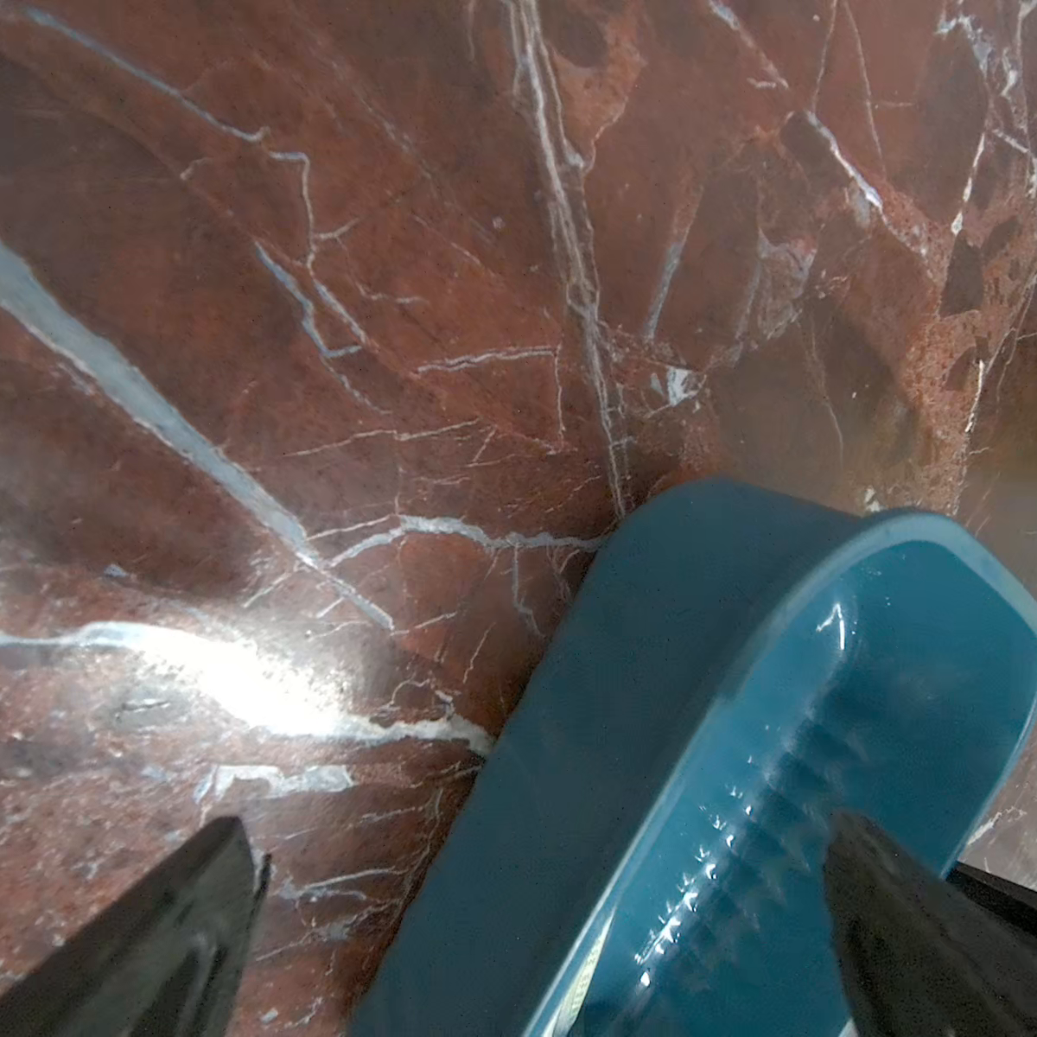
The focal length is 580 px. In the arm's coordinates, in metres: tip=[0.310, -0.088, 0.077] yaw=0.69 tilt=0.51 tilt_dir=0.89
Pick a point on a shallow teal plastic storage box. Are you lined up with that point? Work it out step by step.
Shallow teal plastic storage box: at (795, 660)
Where the gripper would land: (411, 640)
Error right in the picture ≈ 0.147 m
Error up in the picture ≈ -0.051 m
Picture right, in the arm's axes = (cos(yaw), sin(yaw)) = (cos(0.69), sin(0.69)) = (0.771, 0.637)
Picture up, in the arm's axes = (-sin(yaw), cos(yaw)) = (-0.637, 0.771)
Move = error right * picture right + error up * picture up = 0.147 * (0.771, 0.637) + (-0.051) * (-0.637, 0.771) = (0.146, 0.054) m
New position = tip + move = (0.310, -0.088) + (0.146, 0.054) = (0.456, -0.034) m
Distance to move = sqrt(0.146^2 + 0.054^2) = 0.156 m
Lined up (within 0.02 m)? 0.156 >= 0.02, so no
